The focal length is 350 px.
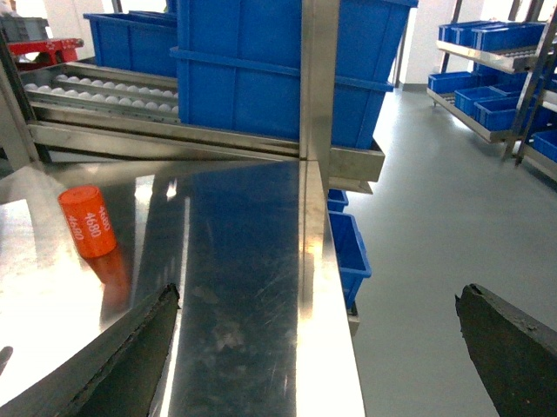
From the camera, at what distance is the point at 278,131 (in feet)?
2.632

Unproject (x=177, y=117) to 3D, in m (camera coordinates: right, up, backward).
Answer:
(-0.286, 0.260, -0.911)

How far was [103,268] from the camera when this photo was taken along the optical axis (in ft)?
1.408

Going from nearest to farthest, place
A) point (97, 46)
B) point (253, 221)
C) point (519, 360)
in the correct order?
point (519, 360) < point (253, 221) < point (97, 46)

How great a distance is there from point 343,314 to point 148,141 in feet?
1.907

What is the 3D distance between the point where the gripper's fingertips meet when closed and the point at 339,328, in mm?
271

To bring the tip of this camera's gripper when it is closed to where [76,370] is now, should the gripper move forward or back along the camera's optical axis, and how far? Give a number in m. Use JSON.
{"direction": "back", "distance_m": 0.032}

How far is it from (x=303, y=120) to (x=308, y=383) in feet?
1.716

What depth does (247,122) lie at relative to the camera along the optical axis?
0.798 meters

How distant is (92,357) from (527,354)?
9.2 centimetres

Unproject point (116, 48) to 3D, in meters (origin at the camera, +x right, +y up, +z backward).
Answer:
(-0.561, 0.557, -1.140)

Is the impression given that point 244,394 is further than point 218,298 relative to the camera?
No

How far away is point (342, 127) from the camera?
0.791 meters

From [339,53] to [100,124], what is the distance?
53.8cm

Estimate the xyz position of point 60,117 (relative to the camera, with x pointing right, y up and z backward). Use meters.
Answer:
(-0.493, 0.216, -0.754)

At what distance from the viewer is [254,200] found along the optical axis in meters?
0.599

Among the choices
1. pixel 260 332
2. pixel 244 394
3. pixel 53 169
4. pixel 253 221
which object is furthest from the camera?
pixel 53 169

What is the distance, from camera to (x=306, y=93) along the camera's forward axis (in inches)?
26.38

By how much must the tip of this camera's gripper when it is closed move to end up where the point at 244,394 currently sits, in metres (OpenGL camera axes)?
(-0.043, -0.127, -0.188)

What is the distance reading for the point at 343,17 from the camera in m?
0.674

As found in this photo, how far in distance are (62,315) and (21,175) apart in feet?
1.505

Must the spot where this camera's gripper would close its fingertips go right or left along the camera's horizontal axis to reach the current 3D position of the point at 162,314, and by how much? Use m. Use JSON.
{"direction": "left", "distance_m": 0.042}

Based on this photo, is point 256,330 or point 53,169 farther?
point 53,169

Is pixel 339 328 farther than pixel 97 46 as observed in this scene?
No

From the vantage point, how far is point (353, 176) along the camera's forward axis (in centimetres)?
82.0

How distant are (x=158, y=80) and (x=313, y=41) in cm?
70.6

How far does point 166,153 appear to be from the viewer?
0.755 meters
